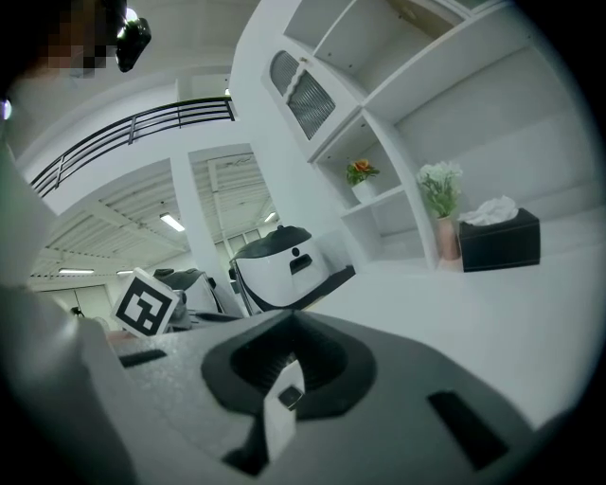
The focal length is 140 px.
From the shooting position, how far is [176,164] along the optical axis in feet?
3.756

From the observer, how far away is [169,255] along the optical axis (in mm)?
3586

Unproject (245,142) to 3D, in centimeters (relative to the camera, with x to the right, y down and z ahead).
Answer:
(-63.9, -122.4, 149.5)

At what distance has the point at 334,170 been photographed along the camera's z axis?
567mm

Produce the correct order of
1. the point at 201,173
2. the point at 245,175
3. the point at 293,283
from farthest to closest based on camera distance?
the point at 245,175
the point at 201,173
the point at 293,283

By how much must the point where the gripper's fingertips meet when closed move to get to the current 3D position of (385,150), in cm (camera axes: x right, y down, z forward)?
(24.1, -29.8, 20.1)

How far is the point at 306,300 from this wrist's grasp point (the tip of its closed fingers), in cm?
72.3

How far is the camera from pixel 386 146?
304 mm

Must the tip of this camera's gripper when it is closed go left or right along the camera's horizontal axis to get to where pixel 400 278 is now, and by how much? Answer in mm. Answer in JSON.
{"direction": "right", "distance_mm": 315}

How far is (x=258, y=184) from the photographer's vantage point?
9.953 feet

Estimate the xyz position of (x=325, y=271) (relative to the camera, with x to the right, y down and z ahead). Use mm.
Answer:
(179, 191, 919)

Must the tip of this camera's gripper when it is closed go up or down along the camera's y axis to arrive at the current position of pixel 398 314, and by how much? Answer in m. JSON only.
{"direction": "down", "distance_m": 0.102}

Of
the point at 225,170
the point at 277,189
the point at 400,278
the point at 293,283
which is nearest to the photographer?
the point at 400,278

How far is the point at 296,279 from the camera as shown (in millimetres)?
783

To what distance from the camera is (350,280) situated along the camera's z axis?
523 millimetres

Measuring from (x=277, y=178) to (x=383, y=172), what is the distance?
1017 mm

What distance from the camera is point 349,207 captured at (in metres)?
0.567

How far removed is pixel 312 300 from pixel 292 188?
0.891 meters

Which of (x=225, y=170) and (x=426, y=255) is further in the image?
(x=225, y=170)

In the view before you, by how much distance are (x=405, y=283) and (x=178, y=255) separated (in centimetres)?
538.8

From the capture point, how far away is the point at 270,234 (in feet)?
2.663

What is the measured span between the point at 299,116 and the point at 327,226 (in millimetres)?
686

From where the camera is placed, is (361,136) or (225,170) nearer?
(361,136)

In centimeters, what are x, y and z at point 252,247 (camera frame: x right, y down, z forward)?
(-26.4, 3.2, 80.9)

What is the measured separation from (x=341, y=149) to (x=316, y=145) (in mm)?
98

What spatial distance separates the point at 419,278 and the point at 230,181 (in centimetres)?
297.5
